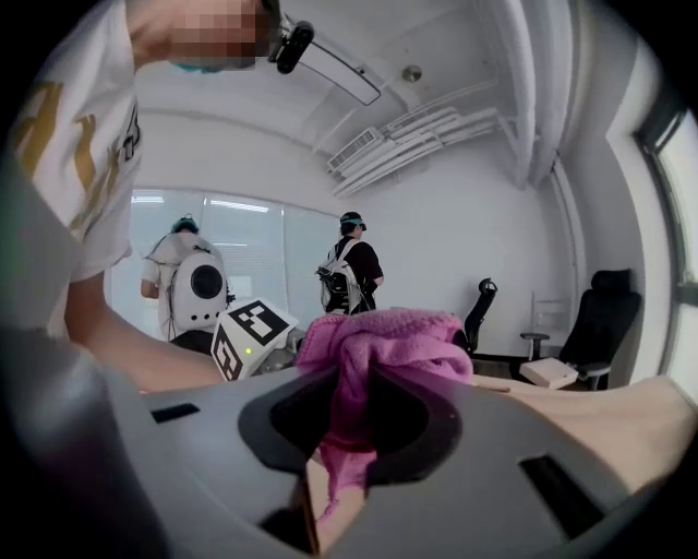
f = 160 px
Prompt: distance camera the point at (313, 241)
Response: I'd estimate 251.0 cm.

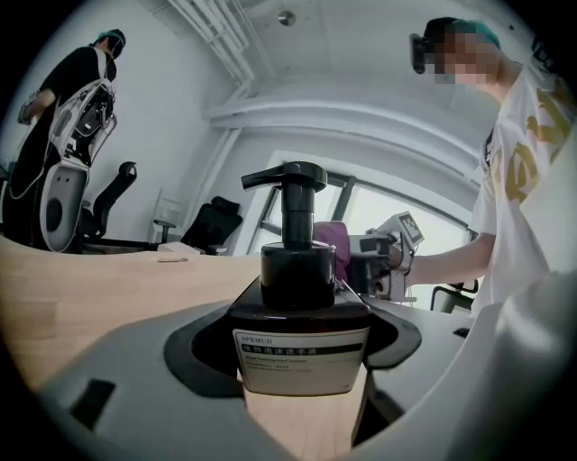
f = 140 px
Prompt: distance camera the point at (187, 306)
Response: I'd estimate 22.5 cm.

